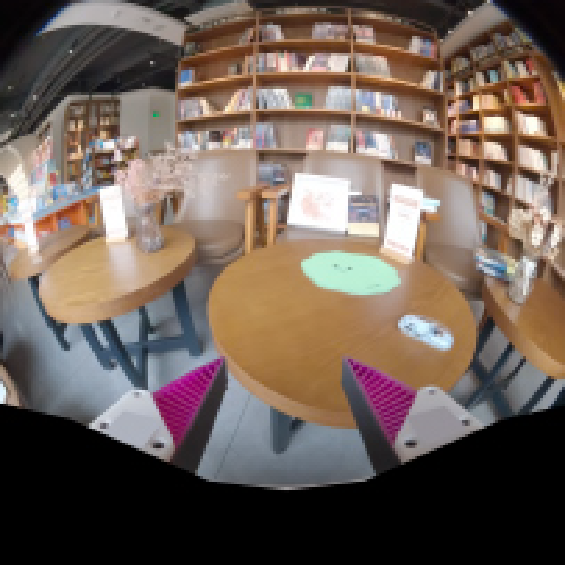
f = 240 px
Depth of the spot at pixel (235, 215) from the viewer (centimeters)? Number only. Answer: 134
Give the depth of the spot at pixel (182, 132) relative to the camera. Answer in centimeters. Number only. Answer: 206
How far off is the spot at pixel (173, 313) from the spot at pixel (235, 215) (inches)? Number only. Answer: 26
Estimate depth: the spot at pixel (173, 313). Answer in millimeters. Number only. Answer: 1311
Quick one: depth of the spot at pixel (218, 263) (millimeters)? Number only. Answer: 1033
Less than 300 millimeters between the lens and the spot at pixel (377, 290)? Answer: Nope.
